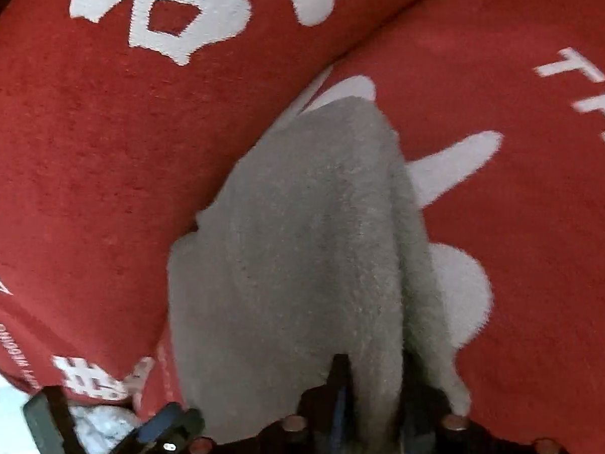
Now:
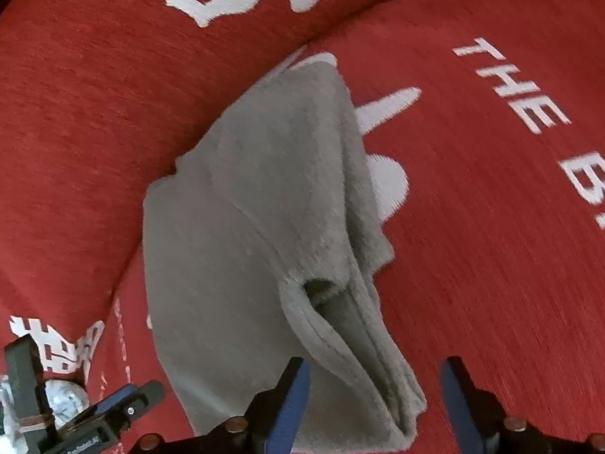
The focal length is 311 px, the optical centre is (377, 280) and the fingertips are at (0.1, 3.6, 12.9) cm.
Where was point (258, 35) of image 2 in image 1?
[263, 62]
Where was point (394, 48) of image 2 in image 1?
[454, 66]
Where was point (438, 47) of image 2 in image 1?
[515, 64]
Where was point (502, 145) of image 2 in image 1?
out of view
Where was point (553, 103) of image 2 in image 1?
out of view
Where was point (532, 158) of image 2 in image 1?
out of view
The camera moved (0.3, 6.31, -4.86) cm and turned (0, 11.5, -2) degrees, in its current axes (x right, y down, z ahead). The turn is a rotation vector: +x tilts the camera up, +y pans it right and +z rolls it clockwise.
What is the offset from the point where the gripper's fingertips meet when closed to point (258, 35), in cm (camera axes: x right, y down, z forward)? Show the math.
Match in image 1: (263, 62)
Lens distortion: too large to triangulate
Depth by eye: about 18.5 cm
Right of the camera: about -9.9 cm
Down from the camera: about -20.5 cm
From the fingertips = (right, down, depth) - fingertips = (-9.9, -20.5, 18.5) - (0.1, 3.6, 12.9) = (-10.0, -24.1, 5.6) cm
Would closing now pinch that exact spot? no
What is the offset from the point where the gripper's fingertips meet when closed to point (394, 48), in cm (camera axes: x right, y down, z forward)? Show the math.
Match in image 1: (454, 66)
Lens distortion: too large to triangulate
Depth by eye: about 18.6 cm
Right of the camera: about 1.3 cm
Down from the camera: about -17.6 cm
From the fingertips = (right, down, depth) - fingertips = (1.3, -17.6, 18.6) - (0.1, 3.6, 12.9) = (1.2, -21.2, 5.7) cm
Would closing now pinch that exact spot? no
